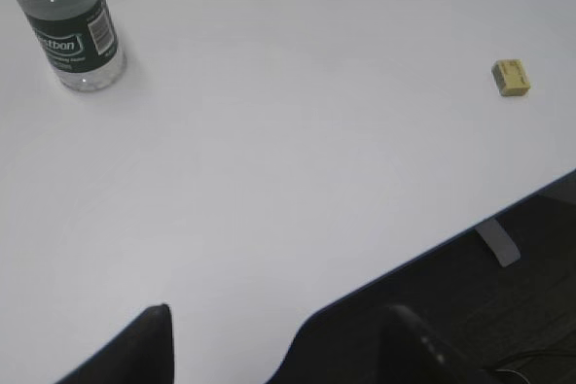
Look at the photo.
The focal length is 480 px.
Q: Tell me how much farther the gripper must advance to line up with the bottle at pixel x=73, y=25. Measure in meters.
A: 0.269 m
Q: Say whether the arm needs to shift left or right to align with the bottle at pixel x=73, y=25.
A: Left
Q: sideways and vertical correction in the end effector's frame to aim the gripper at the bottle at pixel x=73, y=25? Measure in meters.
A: Left by 0.141 m, then up by 0.076 m
